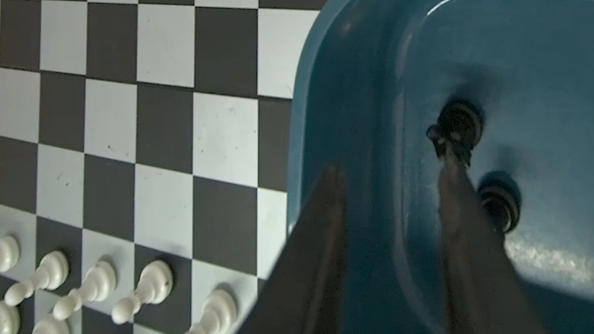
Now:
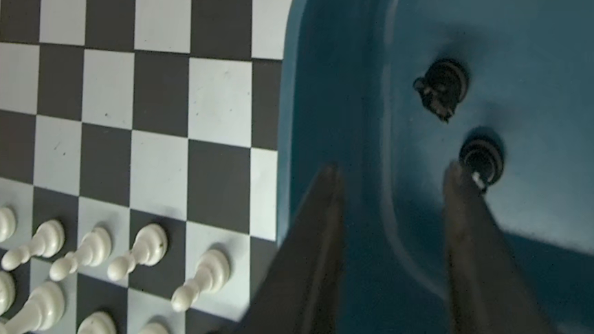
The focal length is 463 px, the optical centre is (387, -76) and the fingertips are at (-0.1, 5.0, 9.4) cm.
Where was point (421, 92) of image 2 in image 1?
[435, 141]
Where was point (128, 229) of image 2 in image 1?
[133, 265]
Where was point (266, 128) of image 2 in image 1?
[273, 168]
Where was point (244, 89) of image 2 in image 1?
[250, 127]
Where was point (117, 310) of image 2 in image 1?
out of view
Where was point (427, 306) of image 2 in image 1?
out of view
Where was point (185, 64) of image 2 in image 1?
[189, 98]
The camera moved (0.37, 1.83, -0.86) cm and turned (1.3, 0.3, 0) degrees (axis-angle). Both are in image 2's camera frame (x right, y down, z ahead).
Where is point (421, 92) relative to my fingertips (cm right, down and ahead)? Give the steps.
Same point in image 1: (435, 141)
Lens distortion: small
Corrected for the turn = (435, 141) rotated by (-1.3, -0.3, 0) degrees = (433, 154)
Shift in y = 154 − 92 = 62 px
Pixels from centre = 154 − (-76) = 230 px
Depth = (focal length × move down − pixels from centre × move ahead) / shift = (463 × 1.83 − 230 × (-0.86)) / 62 = (847.29 − (-197.8)) / 62 = 1045.09 / 62 = 16.9 cm
Right of the camera ≈ 1.2 cm
Down from the camera ≈ 5.7 cm
Offset = (right, down, depth) − fingertips = (1.2, 5.7, 16.9) − (-0.1, 5.0, 9.4) = (1.3, 0.7, 7.5) cm
If I closed now, would that point be between the fingertips? no
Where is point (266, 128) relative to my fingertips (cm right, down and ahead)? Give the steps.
Same point in image 1: (273, 168)
Lens distortion: small
Corrected for the turn = (273, 168) rotated by (-1.3, -0.3, 0) degrees = (269, 182)
Shift in y = 182 − 128 = 54 px
Pixels from centre = 182 − (-76) = 258 px
Depth = (focal length × move down − pixels from centre × move ahead) / shift = (463 × 1.83 − 258 × (-0.86)) / 54 = (847.29 − (-221.88)) / 54 = 1069.17 / 54 = 19.8 cm
Right of the camera ≈ -5.2 cm
Down from the camera ≈ 8.2 cm
Offset = (right, down, depth) − fingertips = (-5.2, 8.2, 19.8) − (-0.1, 5.0, 9.4) = (-5.1, 3.2, 10.4) cm
If I closed now, would that point be between the fingertips? no
